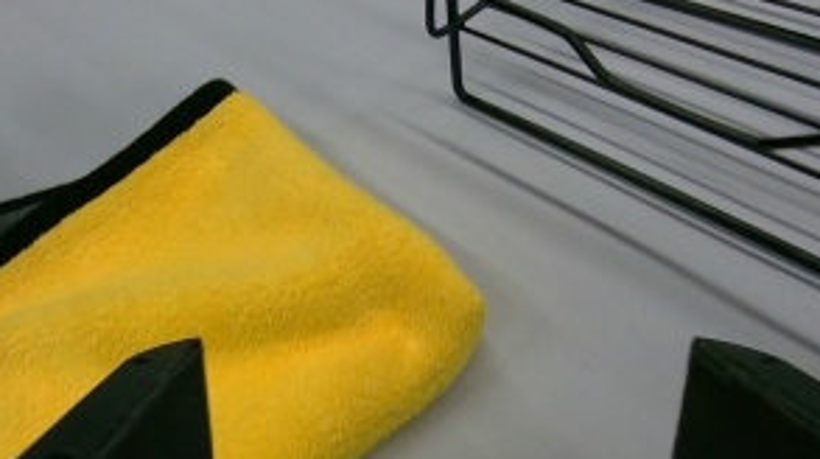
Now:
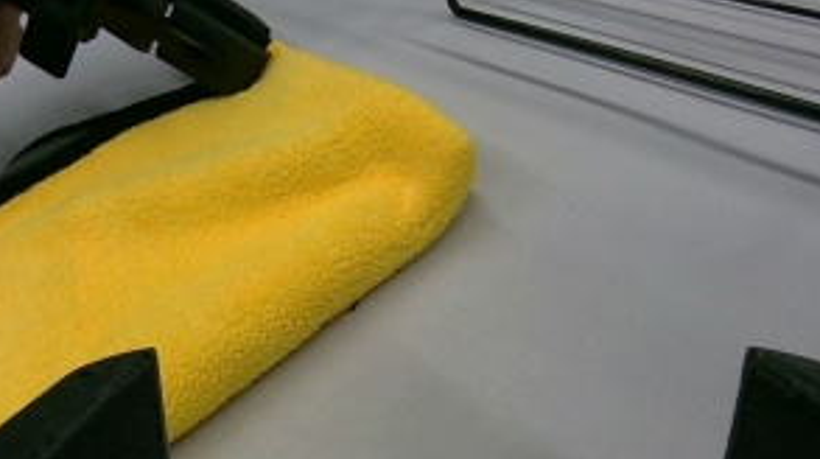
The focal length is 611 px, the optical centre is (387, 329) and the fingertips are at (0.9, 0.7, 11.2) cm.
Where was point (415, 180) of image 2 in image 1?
[418, 335]
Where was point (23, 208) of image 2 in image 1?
out of view
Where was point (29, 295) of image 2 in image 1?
out of view
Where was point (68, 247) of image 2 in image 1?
[15, 379]
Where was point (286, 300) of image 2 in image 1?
out of view
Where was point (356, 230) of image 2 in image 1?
[351, 396]
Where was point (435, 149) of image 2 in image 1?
[442, 308]
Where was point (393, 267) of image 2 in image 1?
[389, 432]
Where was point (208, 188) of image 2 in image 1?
[180, 327]
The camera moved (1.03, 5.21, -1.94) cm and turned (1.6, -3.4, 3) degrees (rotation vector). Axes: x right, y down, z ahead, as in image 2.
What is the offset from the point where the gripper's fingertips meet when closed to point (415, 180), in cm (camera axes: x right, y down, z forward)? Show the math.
In image 1: (418, 335)
Lens distortion: small
With the camera's turn undone = (418, 335) rotated by (-1.6, 3.4, -3) degrees = (455, 350)
Shift in y = 350 − 180 = 170 px
Pixels from centre = 350 − 329 = 21 px
Depth = (focal length × move down − pixels from centre × move ahead) ÷ shift = (611 × 5.21 − 21 × (-1.94)) ÷ 170 = (3183.31 − (-40.74)) ÷ 170 = 3224.05 ÷ 170 = 19.0 cm
Right of the camera = (x − centre x) × depth ÷ focal length = (415 − 387) × 19.0 ÷ 611 = 0.9 cm
Down from the camera = (y − centre y) × depth ÷ focal length = (180 − 329) × 19.0 ÷ 611 = -4.6 cm
From the fingertips = (right, down, depth) − fingertips = (0.9, -4.6, 19.0) − (0.9, 0.7, 11.2) = (0.0, -5.3, 7.8) cm
Between the fingers? no
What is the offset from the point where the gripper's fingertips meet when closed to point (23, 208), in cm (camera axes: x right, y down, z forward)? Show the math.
In image 1: out of view, so can't triangulate
Depth by eye ≈ 22.2 cm
Right of the camera ≈ -13.4 cm
Down from the camera ≈ -4.5 cm
From the fingertips = (right, down, depth) − fingertips = (-13.4, -4.5, 22.2) − (0.9, 0.7, 11.2) = (-14.3, -5.2, 11.0) cm
Between the fingers? no
